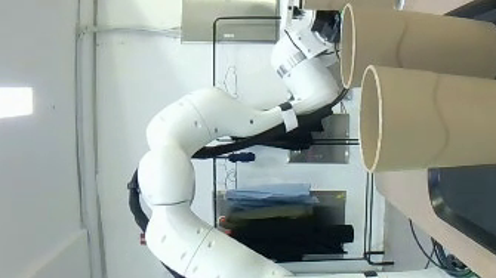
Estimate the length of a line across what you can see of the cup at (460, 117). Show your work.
Actual size ≈ 7.2 cm
Endpoints: (460, 76), (460, 166)
Apparent size = 166 - 76 = 90 px
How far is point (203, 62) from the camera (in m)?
4.169
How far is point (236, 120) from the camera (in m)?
1.147
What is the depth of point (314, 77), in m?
1.148
